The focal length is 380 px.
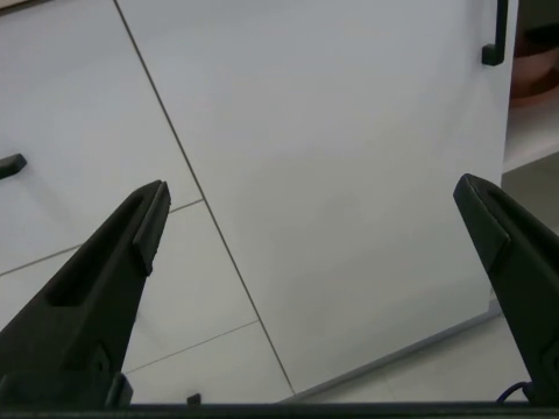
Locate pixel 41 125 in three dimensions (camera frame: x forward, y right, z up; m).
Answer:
(0.358, -0.216, 0.076)

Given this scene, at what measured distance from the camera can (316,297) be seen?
0.552m

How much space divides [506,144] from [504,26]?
0.232m

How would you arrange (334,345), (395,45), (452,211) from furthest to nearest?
(334,345) > (452,211) > (395,45)

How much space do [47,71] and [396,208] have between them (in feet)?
1.345

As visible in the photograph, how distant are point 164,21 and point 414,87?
0.264 m

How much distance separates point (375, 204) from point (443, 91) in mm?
153

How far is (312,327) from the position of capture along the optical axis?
58.2 cm

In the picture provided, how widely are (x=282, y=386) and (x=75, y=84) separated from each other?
1.750ft

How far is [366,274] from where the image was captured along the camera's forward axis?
0.555 metres

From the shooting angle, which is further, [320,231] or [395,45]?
[320,231]

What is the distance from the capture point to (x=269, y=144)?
0.419 meters

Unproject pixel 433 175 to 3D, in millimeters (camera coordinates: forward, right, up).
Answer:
(496, 199, 44)

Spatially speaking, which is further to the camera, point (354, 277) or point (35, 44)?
point (354, 277)

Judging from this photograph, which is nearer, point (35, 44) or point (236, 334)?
point (35, 44)

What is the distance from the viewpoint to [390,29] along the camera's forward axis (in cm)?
38.8

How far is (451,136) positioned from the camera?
47.3 cm

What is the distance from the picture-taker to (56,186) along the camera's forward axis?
1.276ft

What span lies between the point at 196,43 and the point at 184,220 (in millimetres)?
187

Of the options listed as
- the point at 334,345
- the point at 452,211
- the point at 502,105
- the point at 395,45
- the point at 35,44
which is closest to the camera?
the point at 35,44

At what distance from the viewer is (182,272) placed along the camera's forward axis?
0.475m

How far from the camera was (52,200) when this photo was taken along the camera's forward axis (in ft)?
1.296

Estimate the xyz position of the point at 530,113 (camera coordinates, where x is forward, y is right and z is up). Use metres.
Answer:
(0.637, 0.417, 0.159)
